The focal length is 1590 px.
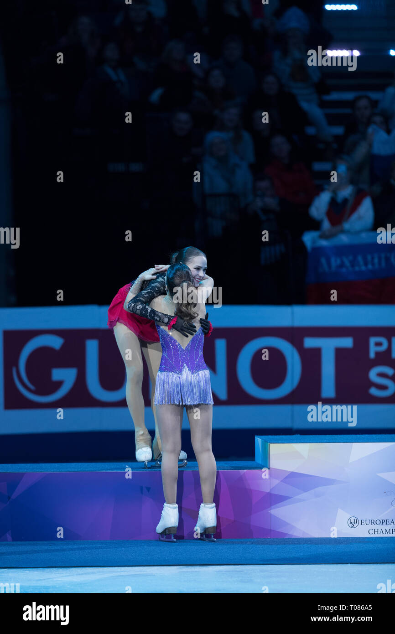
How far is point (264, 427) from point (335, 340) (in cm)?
104

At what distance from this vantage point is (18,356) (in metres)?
14.2

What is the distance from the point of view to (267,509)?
9469mm

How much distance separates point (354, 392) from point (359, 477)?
5.23 meters

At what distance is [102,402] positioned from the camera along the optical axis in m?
14.3

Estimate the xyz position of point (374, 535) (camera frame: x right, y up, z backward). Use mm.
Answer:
(1044, -1289, -9398)

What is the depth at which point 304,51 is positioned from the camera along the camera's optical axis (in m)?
17.5

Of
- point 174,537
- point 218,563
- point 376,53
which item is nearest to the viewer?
point 218,563

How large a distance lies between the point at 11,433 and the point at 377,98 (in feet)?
21.2

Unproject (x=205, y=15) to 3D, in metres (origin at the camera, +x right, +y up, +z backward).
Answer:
(0.09, 3.41, -17.98)

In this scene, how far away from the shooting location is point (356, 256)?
15281 mm

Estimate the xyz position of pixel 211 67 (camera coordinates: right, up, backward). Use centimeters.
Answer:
(15, 272, -1731)

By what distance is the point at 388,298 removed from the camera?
15141 millimetres

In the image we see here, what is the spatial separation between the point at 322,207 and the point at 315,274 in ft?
3.04

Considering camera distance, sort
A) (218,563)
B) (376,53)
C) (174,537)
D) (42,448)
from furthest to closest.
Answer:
(376,53) → (42,448) → (174,537) → (218,563)

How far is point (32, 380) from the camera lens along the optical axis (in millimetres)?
14219

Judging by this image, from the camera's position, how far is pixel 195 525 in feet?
29.8

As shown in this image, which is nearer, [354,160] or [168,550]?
[168,550]

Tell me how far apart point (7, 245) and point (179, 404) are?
7180 mm

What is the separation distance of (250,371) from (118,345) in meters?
4.37

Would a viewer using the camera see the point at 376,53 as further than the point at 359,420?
Yes

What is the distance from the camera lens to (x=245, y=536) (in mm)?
9437

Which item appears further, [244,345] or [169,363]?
[244,345]
